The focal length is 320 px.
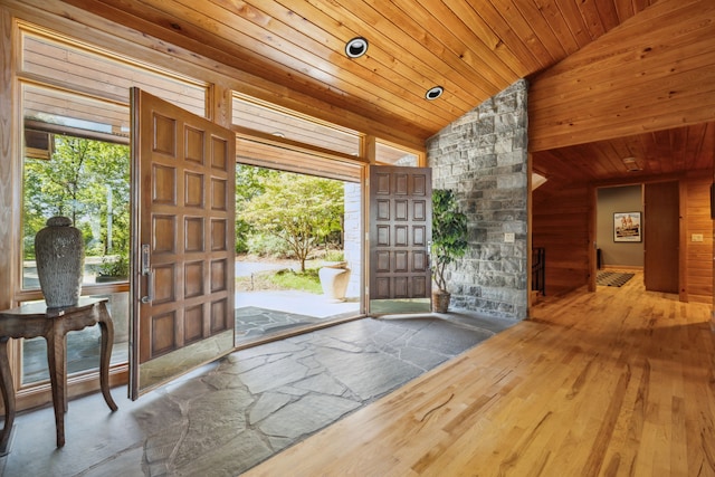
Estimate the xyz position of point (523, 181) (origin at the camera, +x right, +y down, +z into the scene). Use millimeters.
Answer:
(2167, -744, 4152)

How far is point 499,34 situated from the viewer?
331 cm

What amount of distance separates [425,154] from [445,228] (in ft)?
4.43

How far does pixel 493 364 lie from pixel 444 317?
1.57 metres

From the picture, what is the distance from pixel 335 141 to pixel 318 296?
308 cm

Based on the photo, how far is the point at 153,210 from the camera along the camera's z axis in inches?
87.0

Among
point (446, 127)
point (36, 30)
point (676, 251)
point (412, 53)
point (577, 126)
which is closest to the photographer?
point (36, 30)

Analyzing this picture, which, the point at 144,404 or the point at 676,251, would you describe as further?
the point at 676,251

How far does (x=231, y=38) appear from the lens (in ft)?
8.72

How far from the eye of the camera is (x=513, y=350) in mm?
3062

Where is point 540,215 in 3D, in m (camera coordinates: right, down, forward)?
(4.24, -0.54, 7.38)

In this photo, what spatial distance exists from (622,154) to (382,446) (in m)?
5.56

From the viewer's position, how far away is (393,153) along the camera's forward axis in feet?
16.9

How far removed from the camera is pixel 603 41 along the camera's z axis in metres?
3.73

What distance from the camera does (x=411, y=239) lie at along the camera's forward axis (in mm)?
4457

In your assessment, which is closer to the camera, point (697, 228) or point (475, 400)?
point (475, 400)

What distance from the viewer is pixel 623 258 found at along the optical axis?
1020cm

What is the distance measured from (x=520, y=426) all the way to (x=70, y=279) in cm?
274

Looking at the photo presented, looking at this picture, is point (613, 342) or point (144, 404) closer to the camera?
point (144, 404)

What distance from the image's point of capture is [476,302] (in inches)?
179

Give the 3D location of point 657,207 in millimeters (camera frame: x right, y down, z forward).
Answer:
(6100, -636, 6465)

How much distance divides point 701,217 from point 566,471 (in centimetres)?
647

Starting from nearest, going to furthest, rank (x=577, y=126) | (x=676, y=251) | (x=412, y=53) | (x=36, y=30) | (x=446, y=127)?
(x=36, y=30), (x=412, y=53), (x=577, y=126), (x=446, y=127), (x=676, y=251)
